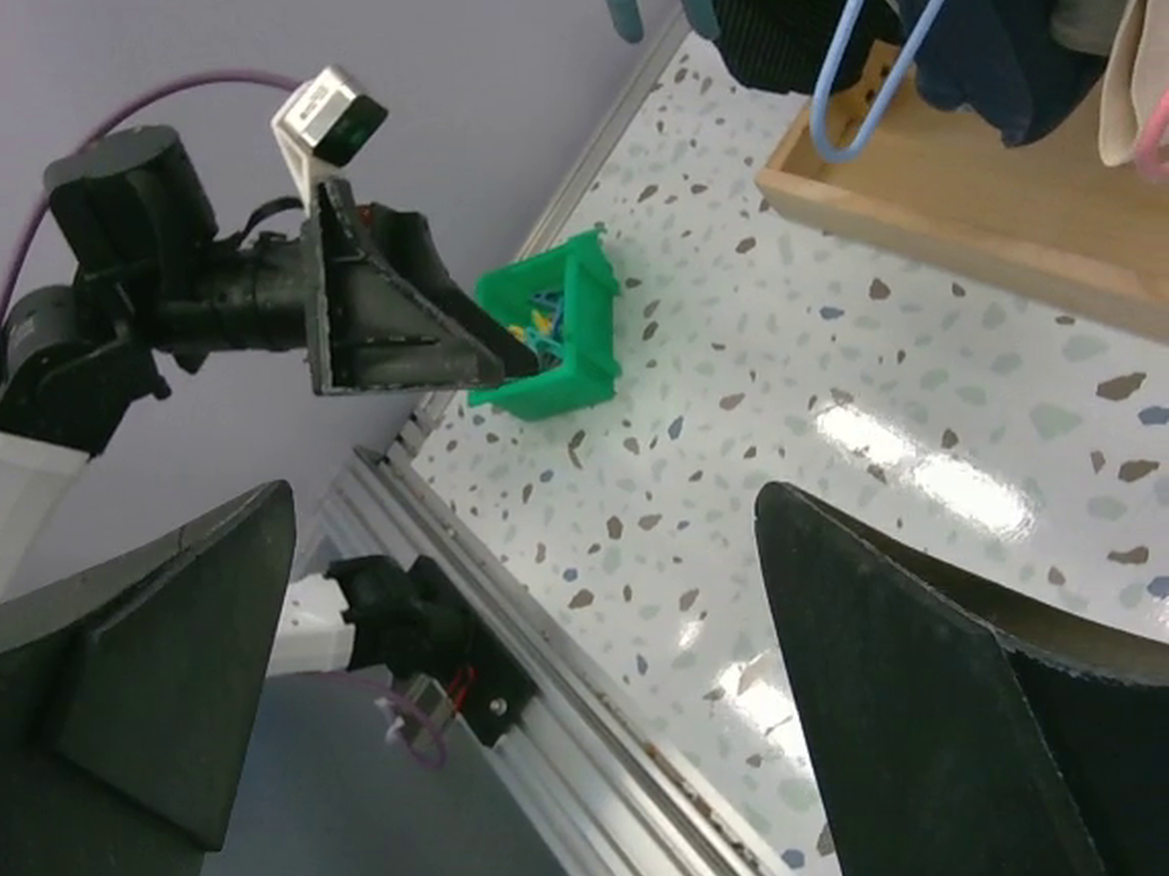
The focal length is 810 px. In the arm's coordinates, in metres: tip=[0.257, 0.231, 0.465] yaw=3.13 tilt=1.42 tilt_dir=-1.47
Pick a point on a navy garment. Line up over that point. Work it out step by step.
Navy garment: at (990, 56)
Spot straight below the gripper: (1021, 732)
Offset right in the image ≈ 0.100 m, ignoring height (the point only appears left of the landing spot because of the viewpoint)
Offset up in the image ≈ 0.221 m
Image right, in the arm's axes = (cos(yaw), sin(yaw)) = (cos(3.13), sin(3.13)) = (-1.000, 0.012)
Image up, in the arm's axes = (-sin(yaw), cos(yaw)) = (-0.012, -1.000)
Move = offset right × image right + offset up × image up = 0.100 × (-1.000, 0.012) + 0.221 × (-0.012, -1.000) = (-0.103, -0.220) m
Goal = tip + move = (0.257, 0.231) + (-0.103, -0.220) = (0.154, 0.011) m
Length of the move = √((-0.103)² + (-0.220)²) = 0.243 m
Already lined up (within 0.02 m)? 0.243 ≥ 0.02, so no
